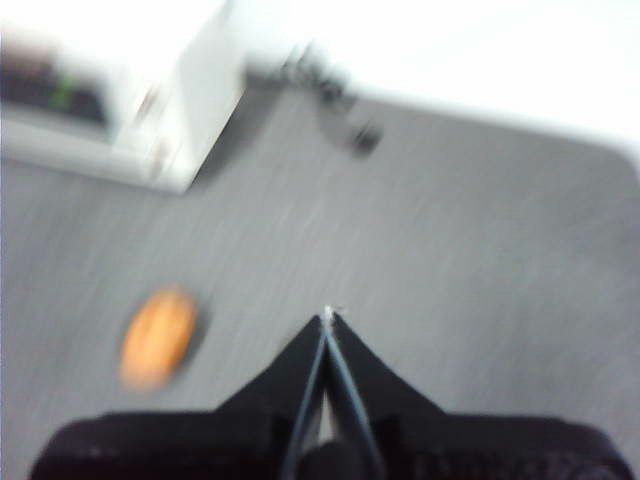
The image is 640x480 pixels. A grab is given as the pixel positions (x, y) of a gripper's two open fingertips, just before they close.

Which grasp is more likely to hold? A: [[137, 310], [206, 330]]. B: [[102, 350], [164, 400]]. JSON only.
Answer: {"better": "A", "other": "slips"}

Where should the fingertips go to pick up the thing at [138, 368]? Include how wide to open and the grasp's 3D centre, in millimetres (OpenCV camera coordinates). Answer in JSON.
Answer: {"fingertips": [[129, 318], [197, 354]], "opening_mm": 90, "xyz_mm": [-179, 106, 490]}

